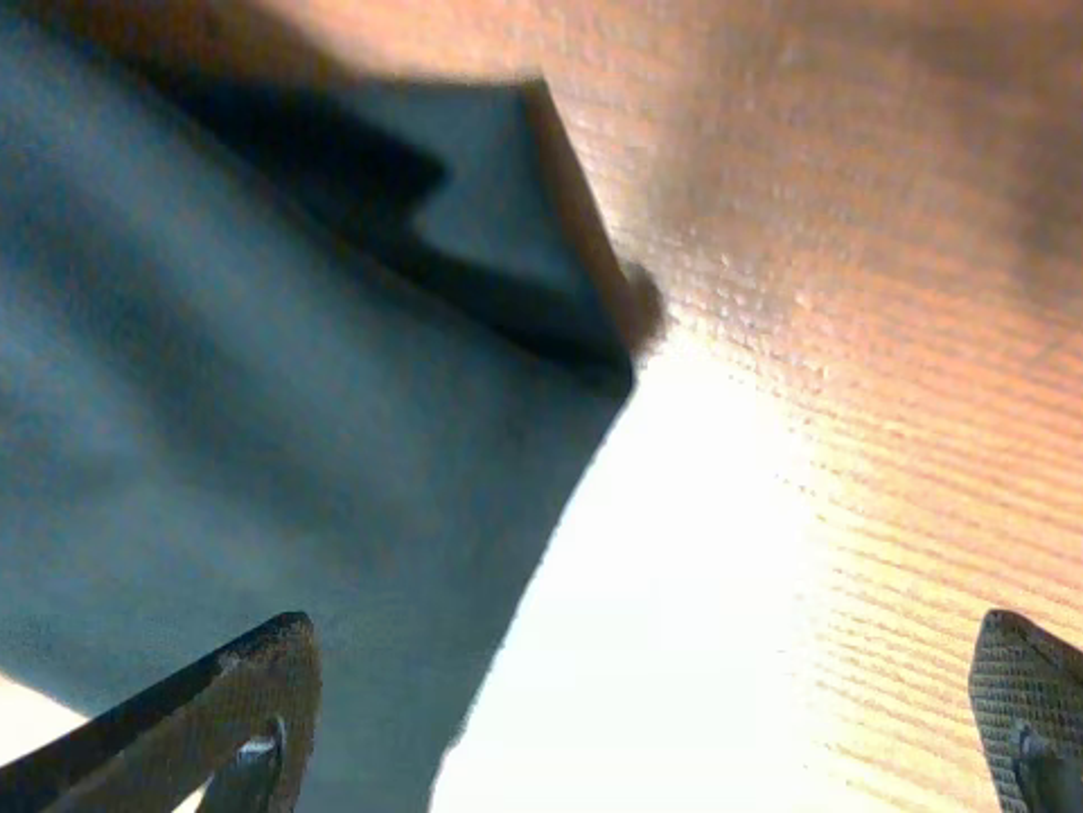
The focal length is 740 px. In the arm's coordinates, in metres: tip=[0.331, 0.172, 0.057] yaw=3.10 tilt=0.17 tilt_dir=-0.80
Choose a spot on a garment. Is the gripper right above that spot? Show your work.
Garment: at (278, 371)
Going straight down, the gripper lands at: (681, 467)
Error right in the picture ≈ -0.090 m
Error up in the picture ≈ 0.019 m
Picture right, in the arm's axes = (cos(yaw), sin(yaw)) = (cos(3.10), sin(3.10)) = (-0.999, 0.042)
Picture up, in the arm's axes = (-sin(yaw), cos(yaw)) = (-0.042, -0.999)
Move = error right × picture right + error up × picture up = -0.090 × (-0.999, 0.042) + 0.019 × (-0.042, -0.999) = (0.089, -0.023) m
Target = tip + move = (0.331, 0.172) + (0.089, -0.023) = (0.420, 0.149) m
Distance to move = √(0.089² + (-0.023)²) = 0.092 m
Lined up (within 0.02 m)? 0.092 ≥ 0.02, so no
